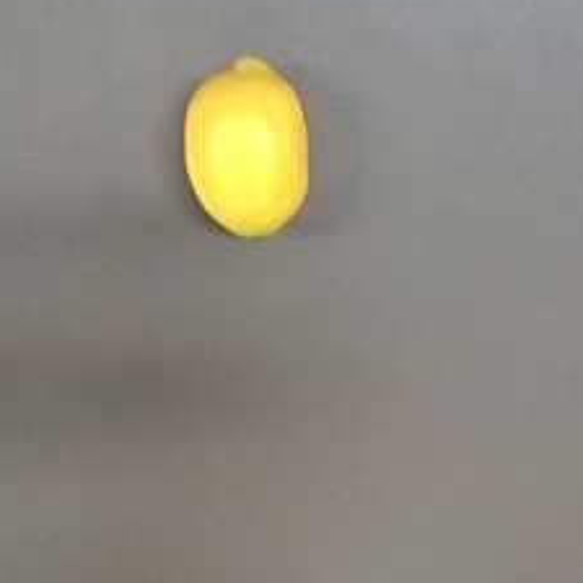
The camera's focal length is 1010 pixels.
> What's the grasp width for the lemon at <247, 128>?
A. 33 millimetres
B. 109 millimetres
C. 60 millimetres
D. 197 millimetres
C
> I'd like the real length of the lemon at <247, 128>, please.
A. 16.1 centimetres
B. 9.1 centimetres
B
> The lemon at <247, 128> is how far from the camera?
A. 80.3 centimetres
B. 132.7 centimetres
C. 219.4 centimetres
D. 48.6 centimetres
D
